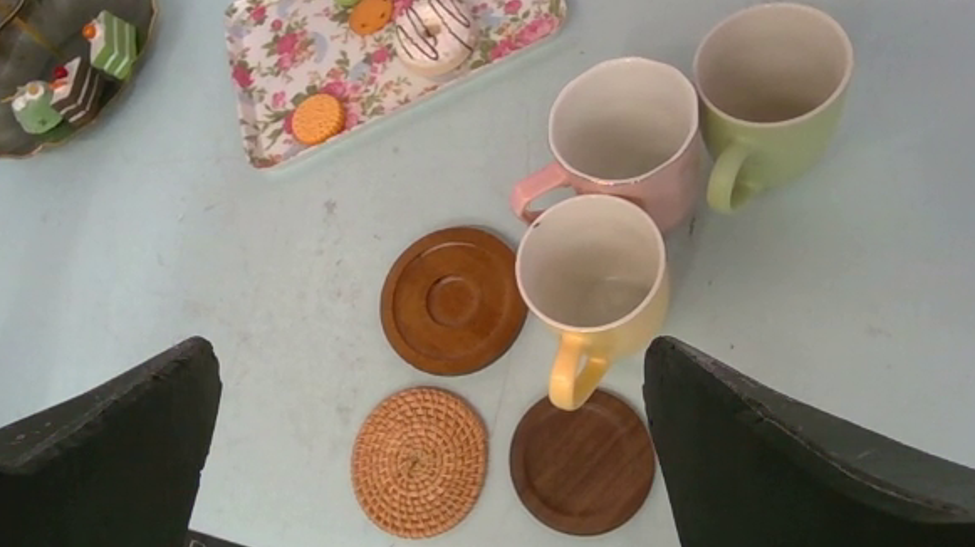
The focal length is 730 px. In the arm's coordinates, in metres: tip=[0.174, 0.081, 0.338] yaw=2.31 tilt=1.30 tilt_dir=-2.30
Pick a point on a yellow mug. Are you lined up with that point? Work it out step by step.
Yellow mug: at (589, 265)
Going straight down, the gripper lands at: (627, 488)
Gap right in the picture ~ -0.005 m
Gap up in the picture ~ 0.130 m
Picture right, in the arm's axes = (cos(yaw), sin(yaw)) = (cos(2.31), sin(2.31)) = (-0.674, 0.739)
Picture up, in the arm's axes = (-sin(yaw), cos(yaw)) = (-0.739, -0.674)
Move = gap right * picture right + gap up * picture up = -0.005 * (-0.674, 0.739) + 0.130 * (-0.739, -0.674) = (-0.093, -0.091) m
New position = tip + move = (0.174, 0.081) + (-0.093, -0.091) = (0.081, -0.010) m
Length of the move = sqrt((-0.093)**2 + (-0.091)**2) = 0.130 m
Lined up (within 0.02 m)? 0.130 >= 0.02, so no
